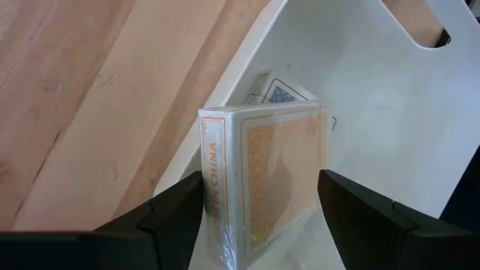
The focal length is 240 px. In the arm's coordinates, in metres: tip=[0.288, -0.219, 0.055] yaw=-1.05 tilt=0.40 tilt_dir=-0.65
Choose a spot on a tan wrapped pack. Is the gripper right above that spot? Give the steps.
Tan wrapped pack: at (262, 172)
Spot straight below the gripper: (264, 179)
Offset right in the image ~ -0.004 m
Offset up in the image ~ 0.006 m
Image right, in the arm's axes = (cos(yaw), sin(yaw)) = (cos(-1.05), sin(-1.05)) = (0.498, -0.867)
Image up, in the arm's axes = (-sin(yaw), cos(yaw)) = (0.867, 0.498)
Move = offset right * image right + offset up * image up = -0.004 * (0.498, -0.867) + 0.006 * (0.867, 0.498) = (0.003, 0.006) m
Target = tip + move = (0.288, -0.219) + (0.003, 0.006) = (0.291, -0.213) m
Distance to move = sqrt(0.003**2 + 0.006**2) = 0.007 m
Lined up (within 0.02 m)? 0.007 < 0.02, so yes
